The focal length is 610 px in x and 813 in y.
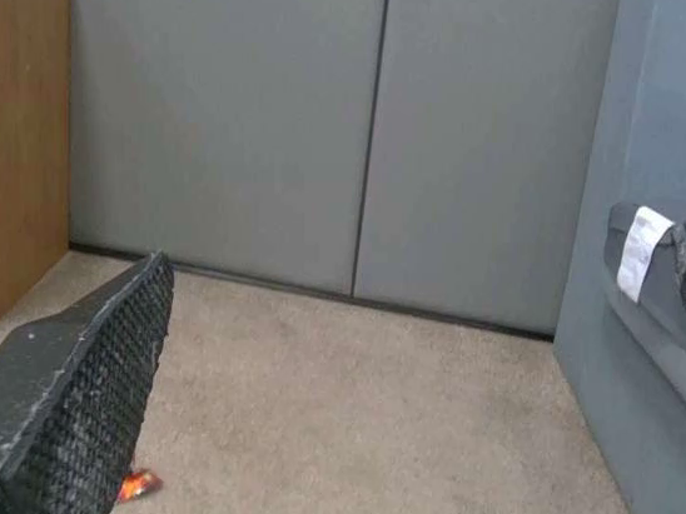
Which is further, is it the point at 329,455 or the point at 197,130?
the point at 197,130

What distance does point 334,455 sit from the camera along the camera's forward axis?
2.349ft

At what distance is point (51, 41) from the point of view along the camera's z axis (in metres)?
0.945

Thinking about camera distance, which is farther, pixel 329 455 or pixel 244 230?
pixel 244 230

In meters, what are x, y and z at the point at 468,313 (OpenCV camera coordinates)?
(0.225, 0.076, 1.078)

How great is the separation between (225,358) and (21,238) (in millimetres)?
350

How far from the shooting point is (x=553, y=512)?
70.1cm

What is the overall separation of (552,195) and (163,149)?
2.171 feet

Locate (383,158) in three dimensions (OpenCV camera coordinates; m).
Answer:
(0.069, -0.124, 1.020)

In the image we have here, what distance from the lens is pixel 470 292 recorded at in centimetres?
106.9

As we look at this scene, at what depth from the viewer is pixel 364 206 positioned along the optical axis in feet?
3.413

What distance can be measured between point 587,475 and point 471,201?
40.1cm

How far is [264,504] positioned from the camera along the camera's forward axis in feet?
2.059

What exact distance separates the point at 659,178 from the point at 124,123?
84.0 cm

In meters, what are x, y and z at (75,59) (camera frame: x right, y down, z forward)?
(-0.433, -0.241, 1.005)

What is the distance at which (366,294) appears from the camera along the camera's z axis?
1080mm

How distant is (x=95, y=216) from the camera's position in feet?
3.512

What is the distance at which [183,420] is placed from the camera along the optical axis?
2.353 ft

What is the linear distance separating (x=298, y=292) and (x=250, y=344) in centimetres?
19.4

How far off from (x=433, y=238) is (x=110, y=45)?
58.2cm
